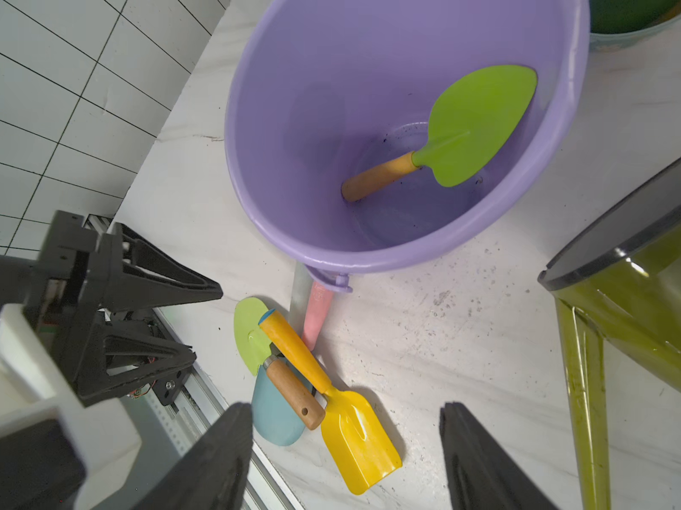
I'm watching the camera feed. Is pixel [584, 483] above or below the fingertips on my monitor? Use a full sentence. Pixel [584, 483] appears below the fingertips in the photo.
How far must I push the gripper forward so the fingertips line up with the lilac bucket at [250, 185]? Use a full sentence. The approach depth from the fingertips to the lilac bucket is about 13.1cm.
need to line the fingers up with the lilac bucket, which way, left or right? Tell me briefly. The lilac bucket is positioned to the gripper's left.
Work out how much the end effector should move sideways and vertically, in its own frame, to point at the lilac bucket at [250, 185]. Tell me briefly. The gripper should go 6.7cm left and 4.1cm up.
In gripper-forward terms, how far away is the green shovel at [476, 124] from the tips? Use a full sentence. Along the tool axis, the green shovel sits beyond the tool tip by 16.9cm.
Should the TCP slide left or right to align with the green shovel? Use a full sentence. To reach the green shovel, the hand has to go right.
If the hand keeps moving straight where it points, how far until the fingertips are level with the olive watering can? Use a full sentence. The forward offset of the olive watering can from the gripper's fingertips along the approach axis is 7.3cm.
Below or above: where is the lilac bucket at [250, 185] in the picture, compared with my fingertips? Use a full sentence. In the picture, the lilac bucket at [250, 185] is above the fingertips.
